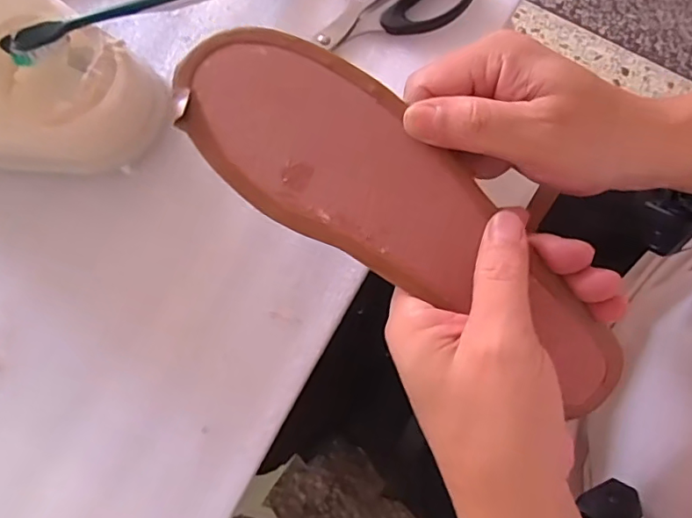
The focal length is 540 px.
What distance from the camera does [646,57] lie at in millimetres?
1044

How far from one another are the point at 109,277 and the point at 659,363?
1.063 ft

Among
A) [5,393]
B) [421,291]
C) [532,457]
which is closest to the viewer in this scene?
[532,457]

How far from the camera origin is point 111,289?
0.315 m

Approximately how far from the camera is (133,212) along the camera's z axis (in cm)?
32.3

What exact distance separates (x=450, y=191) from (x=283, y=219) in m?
0.075

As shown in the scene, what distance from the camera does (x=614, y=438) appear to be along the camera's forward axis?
324mm

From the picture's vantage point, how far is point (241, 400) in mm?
293

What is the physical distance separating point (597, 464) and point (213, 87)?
0.318 metres

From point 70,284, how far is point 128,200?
54 mm

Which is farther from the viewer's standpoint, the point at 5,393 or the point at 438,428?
the point at 5,393

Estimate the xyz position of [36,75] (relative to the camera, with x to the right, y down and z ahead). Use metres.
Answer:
(-0.174, -0.106, 0.328)

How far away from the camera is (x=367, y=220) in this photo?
0.239 m

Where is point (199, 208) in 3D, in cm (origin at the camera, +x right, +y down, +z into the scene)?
(-8.0, -2.9, 31.5)

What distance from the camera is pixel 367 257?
23.9 centimetres

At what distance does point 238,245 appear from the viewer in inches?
12.16

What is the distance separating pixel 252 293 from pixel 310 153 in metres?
0.096

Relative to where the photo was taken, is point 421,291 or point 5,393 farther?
point 5,393

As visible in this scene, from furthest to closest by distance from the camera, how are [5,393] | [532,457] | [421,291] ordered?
[5,393], [421,291], [532,457]

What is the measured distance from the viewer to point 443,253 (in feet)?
0.778

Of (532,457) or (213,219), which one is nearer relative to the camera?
(532,457)

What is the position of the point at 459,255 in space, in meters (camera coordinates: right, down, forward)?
(0.051, -0.002, 0.236)

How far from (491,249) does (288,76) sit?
120 millimetres
